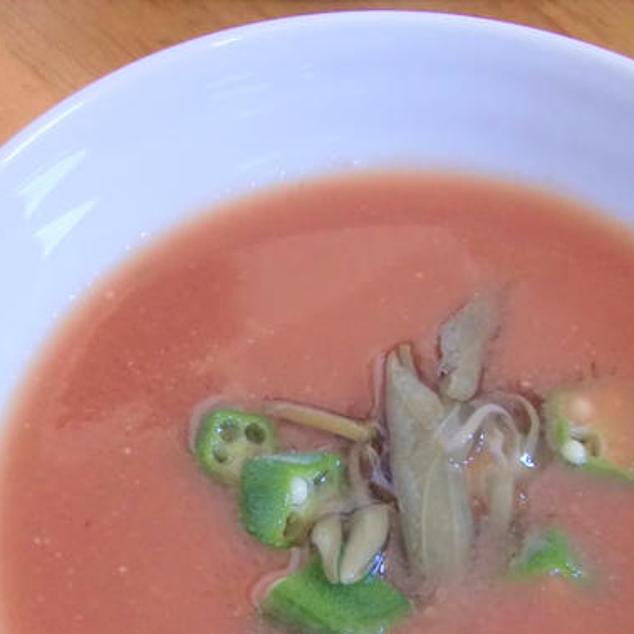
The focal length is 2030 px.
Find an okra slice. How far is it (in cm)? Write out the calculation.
Pixel: (334, 609)
Edge pixels: (262, 601), (401, 618)
Size in pixels = √((401 − 262)² + (618 − 601)²) = 140 px
True size ≈ 2.0 cm
Distance = focal length × true size / size in pixels = 2030 × 2.0 / 140 = 29.0 cm
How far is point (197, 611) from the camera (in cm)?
28.9
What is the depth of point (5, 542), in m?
0.295
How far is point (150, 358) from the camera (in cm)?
31.2
